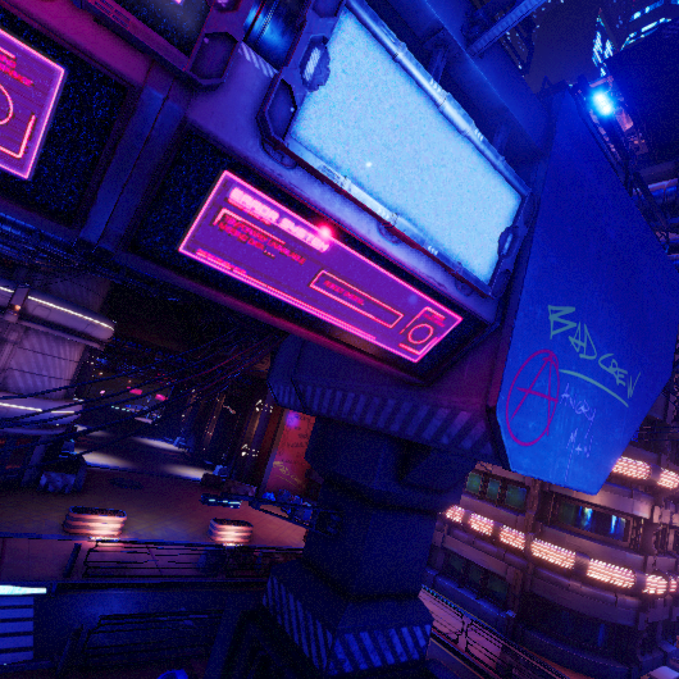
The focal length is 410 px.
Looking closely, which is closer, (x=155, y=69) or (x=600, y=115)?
(x=155, y=69)

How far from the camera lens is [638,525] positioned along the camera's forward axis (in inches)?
724

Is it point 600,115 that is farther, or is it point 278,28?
point 600,115

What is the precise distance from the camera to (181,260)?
443 centimetres

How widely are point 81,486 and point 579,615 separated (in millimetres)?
25944

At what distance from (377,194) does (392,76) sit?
1.15 metres

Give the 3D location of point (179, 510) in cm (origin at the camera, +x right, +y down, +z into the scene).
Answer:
(-932, 1011, 2439)

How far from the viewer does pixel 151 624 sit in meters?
12.9

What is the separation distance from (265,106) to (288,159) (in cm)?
57

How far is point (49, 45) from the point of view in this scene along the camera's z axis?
10.2 feet

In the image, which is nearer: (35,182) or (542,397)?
(35,182)

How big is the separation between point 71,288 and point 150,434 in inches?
1331

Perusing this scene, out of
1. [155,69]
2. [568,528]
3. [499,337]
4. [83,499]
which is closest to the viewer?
[155,69]

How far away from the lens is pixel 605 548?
17.6m

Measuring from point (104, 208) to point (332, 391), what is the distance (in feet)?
20.0

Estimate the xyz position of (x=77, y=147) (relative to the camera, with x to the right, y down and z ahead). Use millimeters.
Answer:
(-2162, -1581, 3576)

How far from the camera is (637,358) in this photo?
869cm

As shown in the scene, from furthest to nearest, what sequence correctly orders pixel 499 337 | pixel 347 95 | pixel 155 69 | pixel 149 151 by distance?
pixel 499 337 > pixel 347 95 > pixel 149 151 > pixel 155 69

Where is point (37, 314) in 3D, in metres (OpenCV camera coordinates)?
(-13.49, -1.08, 19.24)

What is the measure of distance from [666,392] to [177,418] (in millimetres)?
52067

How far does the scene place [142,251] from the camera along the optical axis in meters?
4.28

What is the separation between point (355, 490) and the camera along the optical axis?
29.0ft

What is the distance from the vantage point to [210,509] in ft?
86.2
